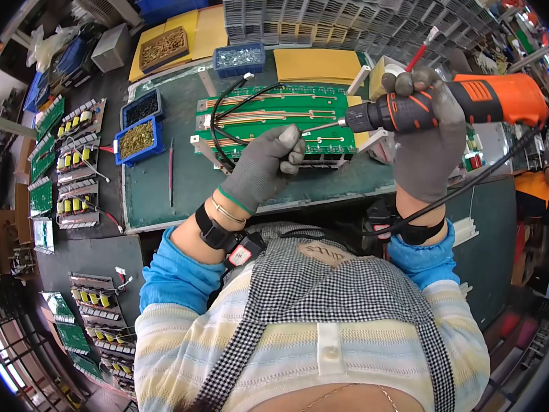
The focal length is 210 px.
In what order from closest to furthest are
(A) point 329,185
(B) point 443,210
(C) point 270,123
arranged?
(B) point 443,210, (C) point 270,123, (A) point 329,185

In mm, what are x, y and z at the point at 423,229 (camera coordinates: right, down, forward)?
(191, 30, 220)

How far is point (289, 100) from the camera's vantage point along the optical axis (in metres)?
0.353

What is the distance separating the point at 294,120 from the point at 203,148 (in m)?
0.165

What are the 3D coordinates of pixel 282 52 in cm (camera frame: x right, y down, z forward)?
(2.3, -44.9, 50.0)

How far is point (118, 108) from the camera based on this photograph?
0.523 meters

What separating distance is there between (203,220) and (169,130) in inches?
14.86

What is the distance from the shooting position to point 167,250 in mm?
283

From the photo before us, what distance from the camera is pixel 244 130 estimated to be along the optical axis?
356 mm

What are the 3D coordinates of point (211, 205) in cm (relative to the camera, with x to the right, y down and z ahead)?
(-8.8, 0.0, 28.6)

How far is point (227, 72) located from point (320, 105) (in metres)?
0.320

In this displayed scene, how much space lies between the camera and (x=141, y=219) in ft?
1.652

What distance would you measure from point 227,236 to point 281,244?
79 mm

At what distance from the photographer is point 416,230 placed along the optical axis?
0.225 m

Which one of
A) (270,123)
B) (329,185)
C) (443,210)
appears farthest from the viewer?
(329,185)

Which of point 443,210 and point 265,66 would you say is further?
point 265,66

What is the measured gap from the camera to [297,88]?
1.162 feet

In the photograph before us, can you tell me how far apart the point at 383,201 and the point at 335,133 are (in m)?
0.158

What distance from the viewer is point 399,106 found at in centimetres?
15.1

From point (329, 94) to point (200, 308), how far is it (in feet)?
1.405

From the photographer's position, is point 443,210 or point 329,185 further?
point 329,185

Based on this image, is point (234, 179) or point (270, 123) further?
point (270, 123)

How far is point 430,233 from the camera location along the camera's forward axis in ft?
0.723
